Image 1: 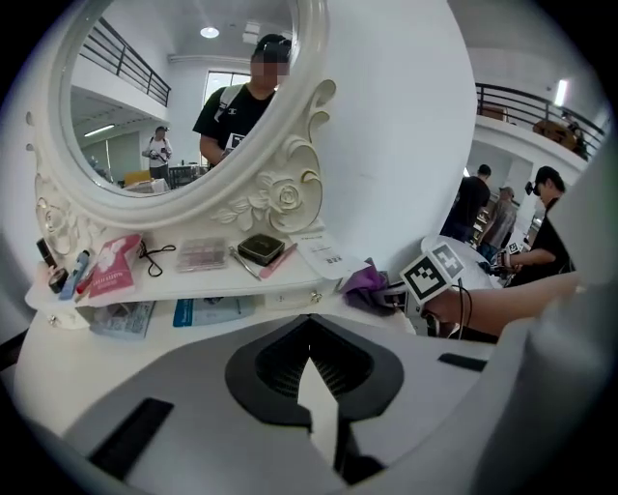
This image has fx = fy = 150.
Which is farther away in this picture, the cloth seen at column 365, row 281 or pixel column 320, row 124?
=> cloth seen at column 365, row 281
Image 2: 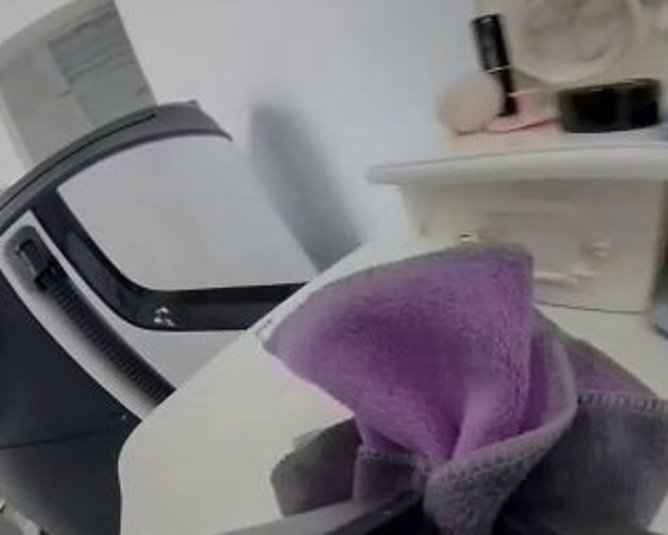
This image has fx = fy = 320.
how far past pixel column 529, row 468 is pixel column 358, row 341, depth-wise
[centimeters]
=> 5.2
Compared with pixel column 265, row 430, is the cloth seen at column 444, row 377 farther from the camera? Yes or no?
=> no
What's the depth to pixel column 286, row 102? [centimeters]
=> 59.2
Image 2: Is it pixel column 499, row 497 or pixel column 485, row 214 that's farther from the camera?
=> pixel column 485, row 214
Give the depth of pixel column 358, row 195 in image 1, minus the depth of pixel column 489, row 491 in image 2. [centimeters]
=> 33.3
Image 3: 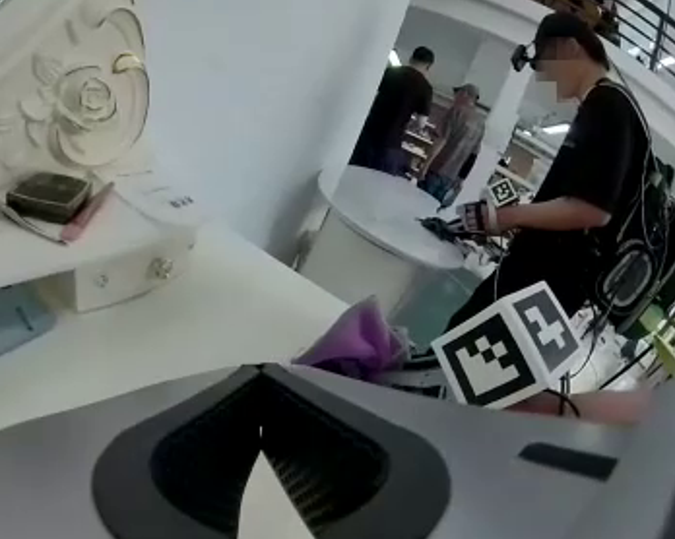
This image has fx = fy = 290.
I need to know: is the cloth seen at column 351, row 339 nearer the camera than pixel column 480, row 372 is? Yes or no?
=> no
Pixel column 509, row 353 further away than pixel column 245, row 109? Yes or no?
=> no
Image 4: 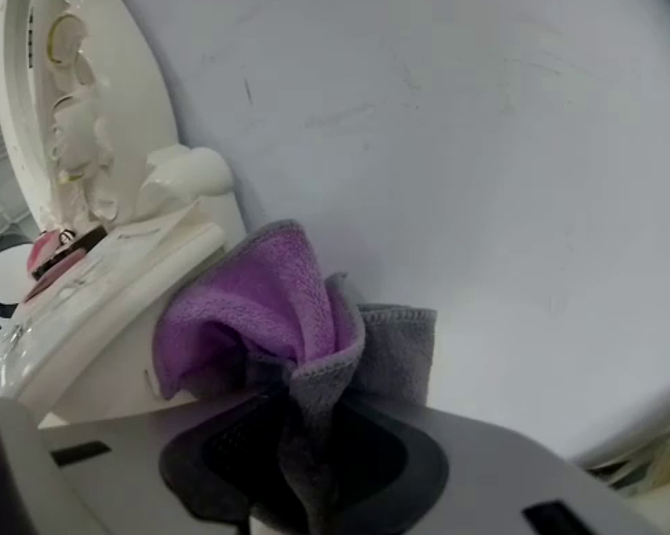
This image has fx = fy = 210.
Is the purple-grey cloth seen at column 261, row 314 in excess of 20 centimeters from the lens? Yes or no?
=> no
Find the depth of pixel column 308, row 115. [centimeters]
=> 8.7
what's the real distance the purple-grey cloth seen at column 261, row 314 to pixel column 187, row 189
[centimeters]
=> 7.7
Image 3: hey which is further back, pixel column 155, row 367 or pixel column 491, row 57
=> pixel column 491, row 57
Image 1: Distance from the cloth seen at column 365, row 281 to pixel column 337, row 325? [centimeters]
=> 25.3
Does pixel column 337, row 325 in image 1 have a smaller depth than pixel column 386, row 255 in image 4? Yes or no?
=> yes
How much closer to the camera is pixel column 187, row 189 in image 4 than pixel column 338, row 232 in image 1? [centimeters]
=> 35.3
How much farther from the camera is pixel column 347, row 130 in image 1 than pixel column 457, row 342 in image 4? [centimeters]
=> 13.9
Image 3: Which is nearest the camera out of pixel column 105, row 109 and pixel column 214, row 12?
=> pixel column 105, row 109
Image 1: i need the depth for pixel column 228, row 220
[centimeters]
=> 24.6
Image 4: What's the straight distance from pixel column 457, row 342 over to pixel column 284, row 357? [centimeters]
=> 11.5
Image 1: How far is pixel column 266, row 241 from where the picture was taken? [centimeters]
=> 26.9
